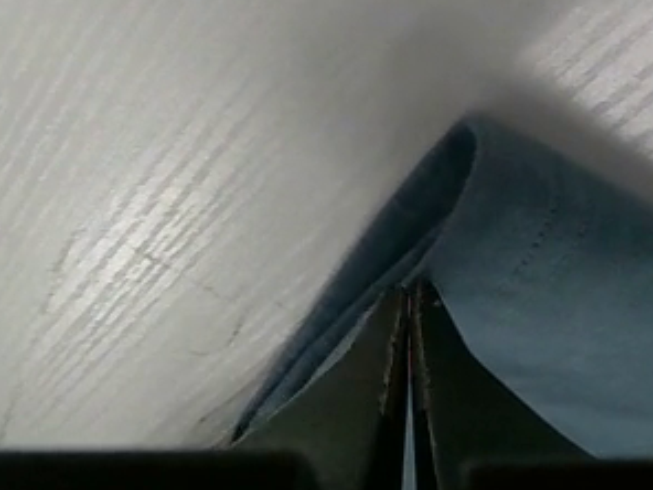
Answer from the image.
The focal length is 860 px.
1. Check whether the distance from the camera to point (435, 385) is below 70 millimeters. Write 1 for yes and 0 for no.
0
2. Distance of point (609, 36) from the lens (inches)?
Close to 5.0 inches.
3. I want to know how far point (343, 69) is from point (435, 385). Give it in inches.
Around 2.6 inches.
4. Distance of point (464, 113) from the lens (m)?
Looks like 0.144 meters.
